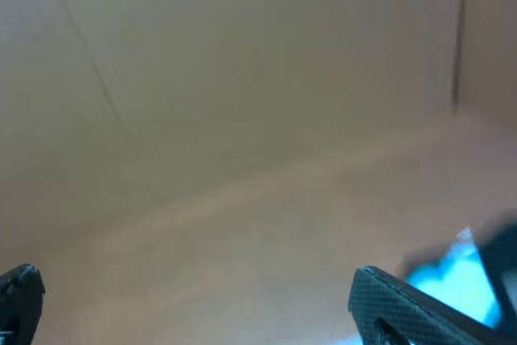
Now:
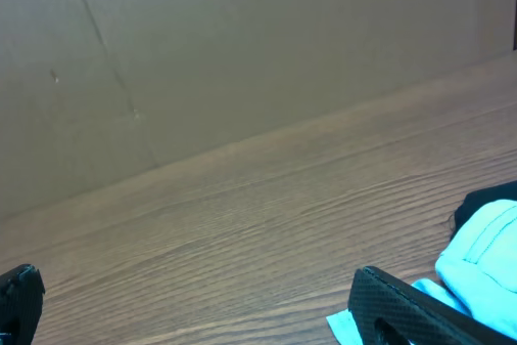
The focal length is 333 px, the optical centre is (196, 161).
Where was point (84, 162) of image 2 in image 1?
[95, 188]
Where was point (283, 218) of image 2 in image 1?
[272, 253]
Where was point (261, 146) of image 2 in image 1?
[248, 174]
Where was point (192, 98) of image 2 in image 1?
[190, 135]
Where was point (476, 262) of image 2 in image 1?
hidden
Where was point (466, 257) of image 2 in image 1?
hidden
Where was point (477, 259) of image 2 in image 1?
hidden
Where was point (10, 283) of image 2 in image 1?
on the gripper
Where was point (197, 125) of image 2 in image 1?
[194, 155]
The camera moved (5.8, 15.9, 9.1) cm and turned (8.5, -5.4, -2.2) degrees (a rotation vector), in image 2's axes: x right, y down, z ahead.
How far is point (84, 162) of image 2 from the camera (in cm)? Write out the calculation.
In image 1: (95, 188)
Lens distortion: small
Corrected for the turn = (95, 188) rotated by (-8.5, 5.4, 2.2) degrees = (125, 234)
Shift in y = 234 - 162 = 72 px
Pixels from centre = 234 - 161 = 73 px
Depth = (focal length × move down - pixels from centre × move ahead) / shift = (333 × 15.9 - 73 × 9.1) / 72 = (5294.7 - 664.3) / 72 = 4630.4 / 72 = 64.3 cm
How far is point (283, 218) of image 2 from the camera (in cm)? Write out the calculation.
In image 1: (272, 253)
Lens distortion: small
Corrected for the turn = (272, 253) rotated by (-8.5, 5.4, 2.2) degrees = (306, 316)
Shift in y = 316 - 218 = 98 px
Pixels from centre = 316 - 161 = 155 px
Depth = (focal length × move down - pixels from centre × move ahead) / shift = (333 × 15.9 - 155 × 9.1) / 98 = (5294.7 - 1410.5) / 98 = 3884.2 / 98 = 39.6 cm
